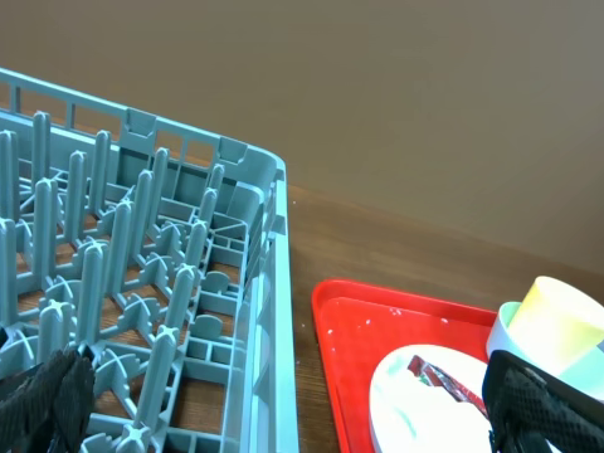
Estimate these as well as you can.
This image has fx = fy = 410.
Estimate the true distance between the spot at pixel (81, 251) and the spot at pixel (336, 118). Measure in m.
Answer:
~0.391 m
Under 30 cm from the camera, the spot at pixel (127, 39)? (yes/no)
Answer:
no
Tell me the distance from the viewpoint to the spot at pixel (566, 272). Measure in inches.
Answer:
~28.4 in
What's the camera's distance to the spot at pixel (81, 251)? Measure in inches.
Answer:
~12.3 in
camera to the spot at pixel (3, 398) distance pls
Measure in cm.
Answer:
~6.7 cm
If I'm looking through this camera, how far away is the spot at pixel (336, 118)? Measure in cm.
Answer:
~58.4 cm
